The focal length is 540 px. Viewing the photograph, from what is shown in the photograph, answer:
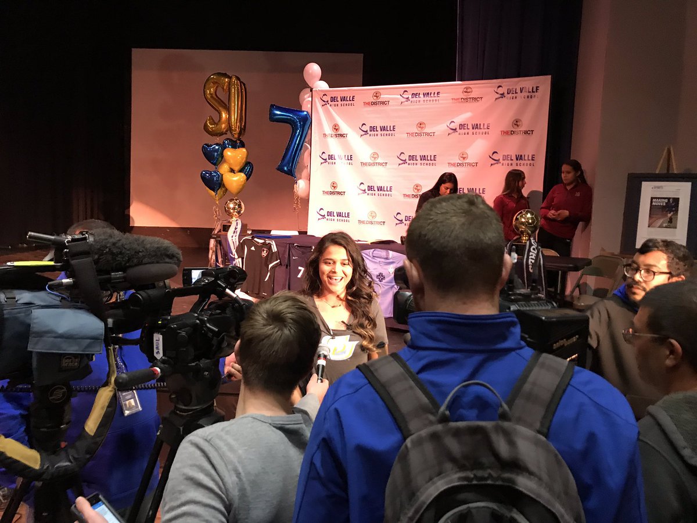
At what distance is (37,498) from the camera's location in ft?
4.09

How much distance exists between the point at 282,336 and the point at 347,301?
1132 mm

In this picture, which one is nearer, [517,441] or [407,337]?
[517,441]

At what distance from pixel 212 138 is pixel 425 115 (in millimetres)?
3849

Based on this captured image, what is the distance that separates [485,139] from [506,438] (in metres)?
4.67

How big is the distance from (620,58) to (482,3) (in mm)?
1821

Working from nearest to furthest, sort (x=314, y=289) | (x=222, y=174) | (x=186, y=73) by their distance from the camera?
(x=314, y=289) < (x=222, y=174) < (x=186, y=73)

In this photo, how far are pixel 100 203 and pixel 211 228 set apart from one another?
169 centimetres

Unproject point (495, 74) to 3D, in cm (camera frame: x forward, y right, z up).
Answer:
(532, 144, 183)

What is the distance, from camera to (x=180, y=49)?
25.0 ft

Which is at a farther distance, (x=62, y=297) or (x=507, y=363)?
(x=62, y=297)

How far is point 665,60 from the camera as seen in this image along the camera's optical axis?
13.4ft

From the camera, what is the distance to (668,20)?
13.3 feet

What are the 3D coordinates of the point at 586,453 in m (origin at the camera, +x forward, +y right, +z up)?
(0.66, 0.29, -0.23)

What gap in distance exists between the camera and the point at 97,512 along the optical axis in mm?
1021

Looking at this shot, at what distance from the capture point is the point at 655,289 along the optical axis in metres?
1.16

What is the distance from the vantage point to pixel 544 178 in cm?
509

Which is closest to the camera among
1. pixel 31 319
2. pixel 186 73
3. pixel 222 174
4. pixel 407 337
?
pixel 407 337

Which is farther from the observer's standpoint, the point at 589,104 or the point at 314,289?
the point at 589,104

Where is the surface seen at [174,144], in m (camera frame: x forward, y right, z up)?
(7.90, -2.53, 1.69)

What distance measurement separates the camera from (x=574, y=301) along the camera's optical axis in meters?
2.64

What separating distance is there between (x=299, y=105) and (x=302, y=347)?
6.99 m

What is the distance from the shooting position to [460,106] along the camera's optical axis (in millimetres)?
5051
